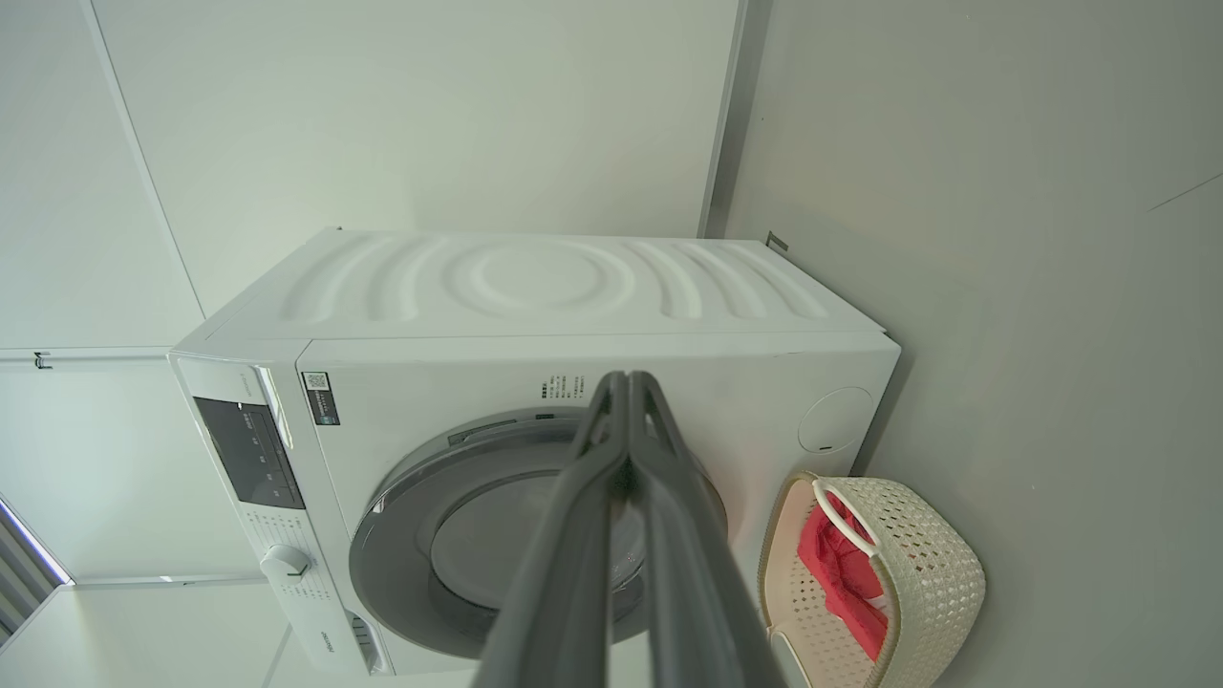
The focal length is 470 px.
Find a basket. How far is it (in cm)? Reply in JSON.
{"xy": [923, 560], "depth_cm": 44.0}
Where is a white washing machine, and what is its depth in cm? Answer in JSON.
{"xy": [388, 378], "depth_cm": 46.2}
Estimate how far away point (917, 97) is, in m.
0.55
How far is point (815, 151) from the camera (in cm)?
75.7
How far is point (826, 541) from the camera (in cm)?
53.6
